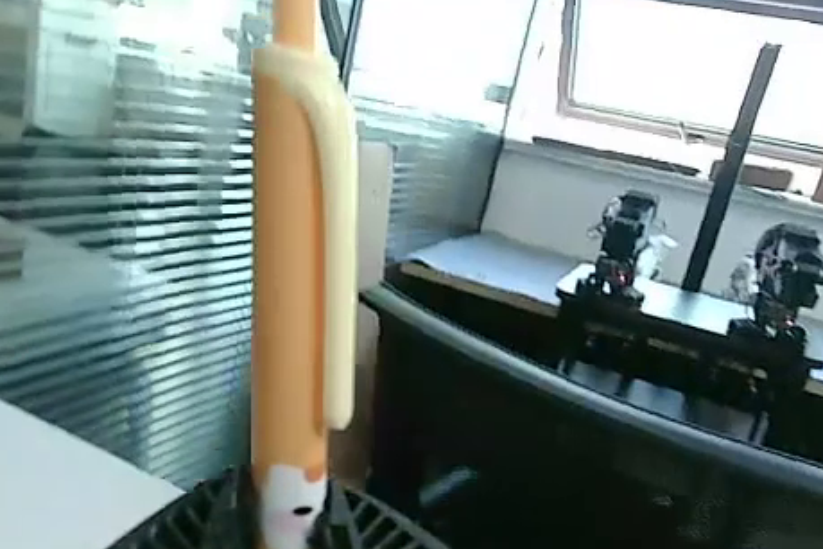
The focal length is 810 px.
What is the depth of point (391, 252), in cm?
159.9
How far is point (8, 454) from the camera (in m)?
0.69
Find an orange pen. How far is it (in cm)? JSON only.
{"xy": [302, 112], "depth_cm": 11.0}
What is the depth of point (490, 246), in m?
1.89
